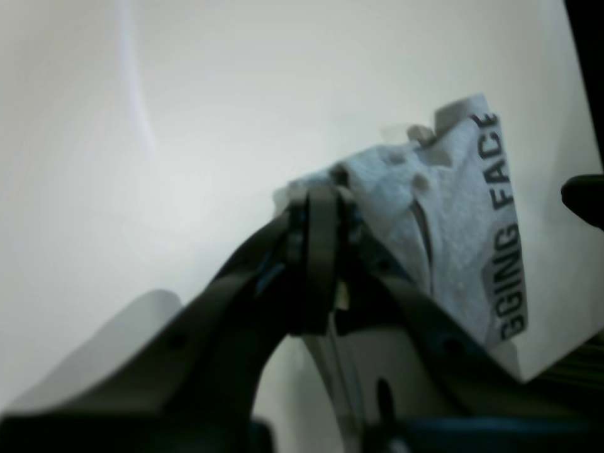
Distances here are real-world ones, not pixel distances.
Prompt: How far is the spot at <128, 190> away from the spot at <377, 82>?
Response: The distance is about 23.4 cm.

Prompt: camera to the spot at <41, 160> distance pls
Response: Somewhere near 17.1 cm.

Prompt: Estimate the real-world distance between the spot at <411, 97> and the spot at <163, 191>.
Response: Straight line: 25.6 cm.

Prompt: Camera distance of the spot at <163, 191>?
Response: I'd say 19.7 cm.

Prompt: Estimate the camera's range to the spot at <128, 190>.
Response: It's roughly 18.8 cm from the lens.

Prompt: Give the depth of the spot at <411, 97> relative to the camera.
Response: Somewhere near 33.4 cm.

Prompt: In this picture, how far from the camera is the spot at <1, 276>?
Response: It's about 15.6 cm away.

